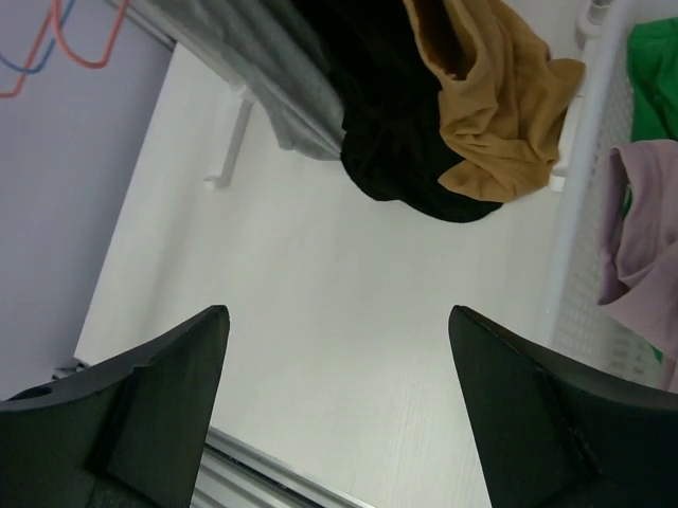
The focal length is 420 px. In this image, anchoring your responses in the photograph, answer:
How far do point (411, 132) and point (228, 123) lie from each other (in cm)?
37.2

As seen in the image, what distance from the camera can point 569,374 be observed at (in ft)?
0.273

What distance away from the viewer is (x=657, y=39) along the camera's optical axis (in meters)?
0.308

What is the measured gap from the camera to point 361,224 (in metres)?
0.512

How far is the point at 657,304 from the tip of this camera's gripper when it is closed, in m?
0.252

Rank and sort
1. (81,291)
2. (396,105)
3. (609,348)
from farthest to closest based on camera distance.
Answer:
(81,291), (396,105), (609,348)

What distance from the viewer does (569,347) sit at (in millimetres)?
300

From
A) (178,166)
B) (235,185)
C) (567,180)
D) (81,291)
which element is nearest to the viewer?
(567,180)

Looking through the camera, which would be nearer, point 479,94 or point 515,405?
point 515,405

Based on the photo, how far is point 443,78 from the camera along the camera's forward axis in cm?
28.5

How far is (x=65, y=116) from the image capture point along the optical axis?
2.507 ft

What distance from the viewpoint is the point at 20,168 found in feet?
2.355

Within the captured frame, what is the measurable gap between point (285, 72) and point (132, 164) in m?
0.614

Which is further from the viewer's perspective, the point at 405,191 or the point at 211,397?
the point at 405,191

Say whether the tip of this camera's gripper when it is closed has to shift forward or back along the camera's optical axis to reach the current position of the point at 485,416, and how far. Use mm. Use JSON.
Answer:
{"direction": "back", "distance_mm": 36}

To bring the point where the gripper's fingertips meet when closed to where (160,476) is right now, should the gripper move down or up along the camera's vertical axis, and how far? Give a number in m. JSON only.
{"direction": "down", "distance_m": 0.030}

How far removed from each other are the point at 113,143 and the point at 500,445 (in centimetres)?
94.4

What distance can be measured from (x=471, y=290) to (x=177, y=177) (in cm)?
57.3

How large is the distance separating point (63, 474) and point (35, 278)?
87.0cm

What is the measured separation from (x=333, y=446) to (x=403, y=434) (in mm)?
86

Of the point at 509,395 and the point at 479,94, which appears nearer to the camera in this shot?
the point at 509,395

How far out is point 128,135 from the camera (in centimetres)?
86.7

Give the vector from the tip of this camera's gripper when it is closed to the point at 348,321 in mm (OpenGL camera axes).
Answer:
(7, -54, -337)

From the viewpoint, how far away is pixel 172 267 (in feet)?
2.263

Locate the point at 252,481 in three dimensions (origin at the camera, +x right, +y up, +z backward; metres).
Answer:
(-0.110, -0.270, -0.499)

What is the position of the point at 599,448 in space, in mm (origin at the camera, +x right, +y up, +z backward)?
(39, -29, -63)

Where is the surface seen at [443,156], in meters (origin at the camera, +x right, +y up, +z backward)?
(0.105, 0.107, -0.434)
